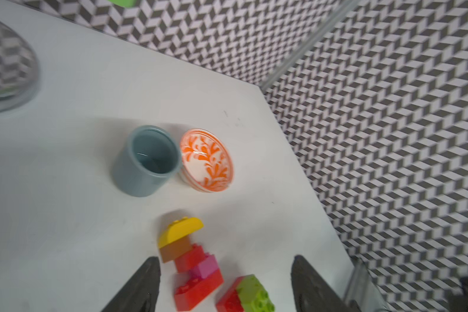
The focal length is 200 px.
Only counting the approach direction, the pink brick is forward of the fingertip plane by 11.9 centimeters.
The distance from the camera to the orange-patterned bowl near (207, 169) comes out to 39.4 centimeters.
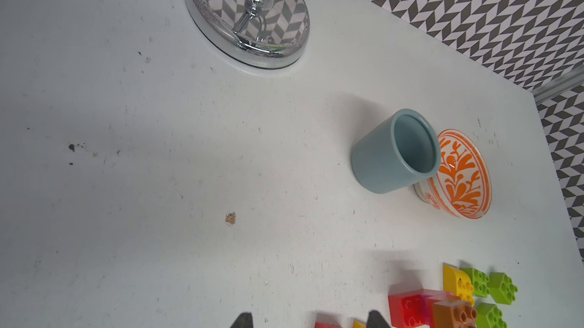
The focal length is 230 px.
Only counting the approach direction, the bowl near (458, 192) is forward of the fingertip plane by 23.9 centimeters.
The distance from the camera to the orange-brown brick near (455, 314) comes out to 21.1 centimeters.
